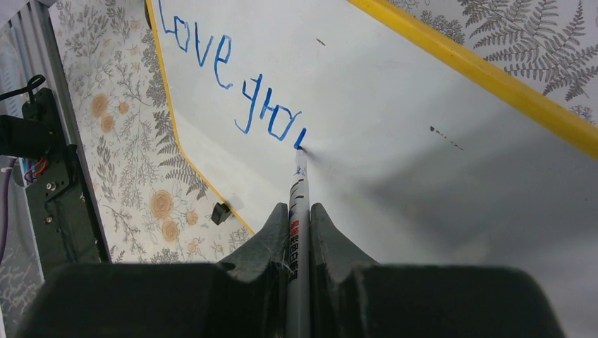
The scene depth at the spot at (102, 201) is 0.465 m.
The 3D distance between the spot at (102, 201) and the spot at (460, 90) comes to 0.516 m.
Of the spot at (565, 90) and the spot at (460, 90), the shallower in depth is the spot at (460, 90).
The picture puts the spot at (275, 17) at a depth of 0.151 m.
